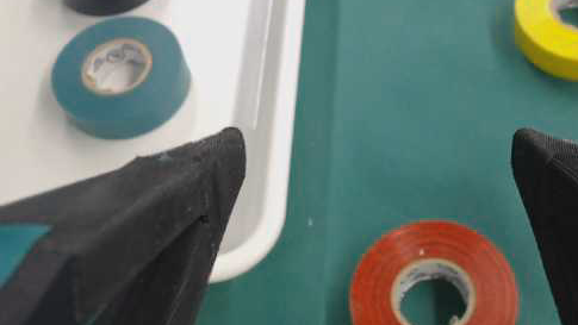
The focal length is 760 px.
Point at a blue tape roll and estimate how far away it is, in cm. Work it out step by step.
Position in the image: (120, 75)
Edge pixels: (63, 107), (180, 48)
Span in pixels = √((180 − 63)² + (107 − 48)²) = 131 px
True span ≈ 6.9 cm
Depth = focal length × true span / span in pixels = 760 × 6.9 / 131 = 40.0 cm
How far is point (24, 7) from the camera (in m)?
0.469
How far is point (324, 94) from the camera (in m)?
0.422
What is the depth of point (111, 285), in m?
0.100
